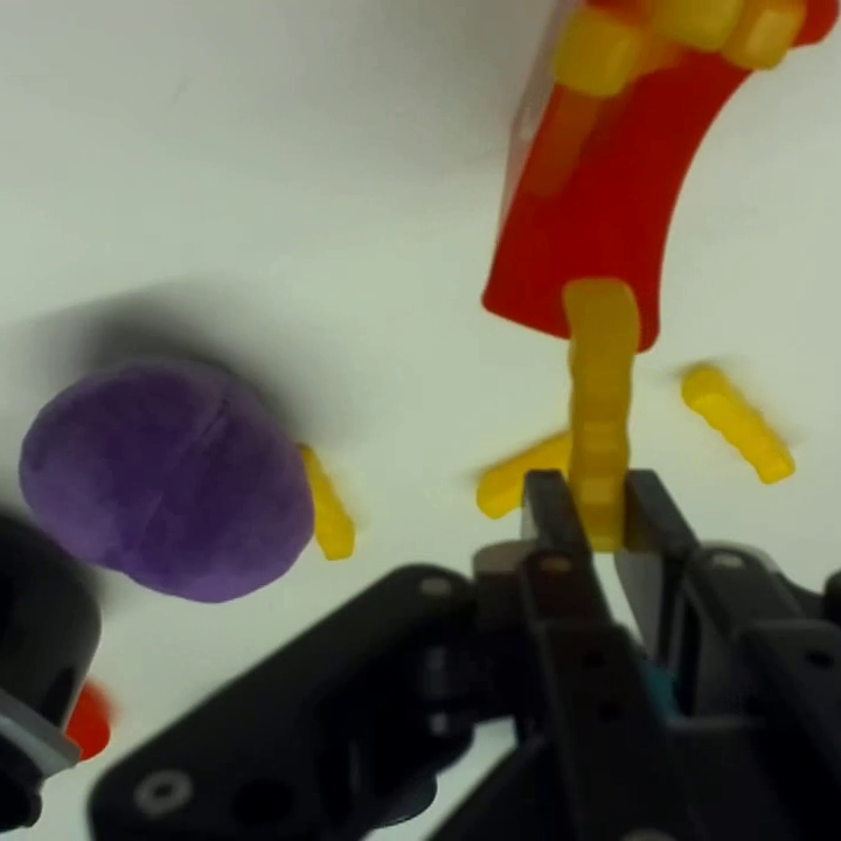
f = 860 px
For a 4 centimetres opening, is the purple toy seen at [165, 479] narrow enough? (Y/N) N.
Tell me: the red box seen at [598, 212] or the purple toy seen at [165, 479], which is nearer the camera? The red box.
